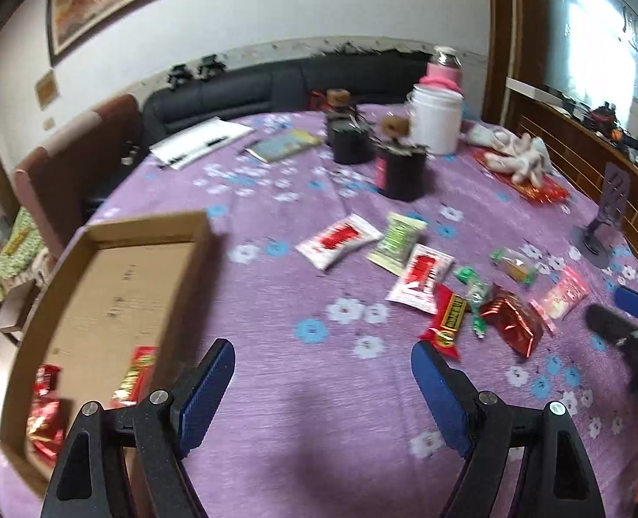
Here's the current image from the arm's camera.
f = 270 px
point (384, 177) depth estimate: 28.0 cm
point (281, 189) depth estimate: 32.3 cm
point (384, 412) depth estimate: 14.2 cm
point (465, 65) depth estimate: 117.8 cm
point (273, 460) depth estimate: 12.4 cm
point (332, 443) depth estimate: 13.1 cm
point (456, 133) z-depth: 35.8 cm
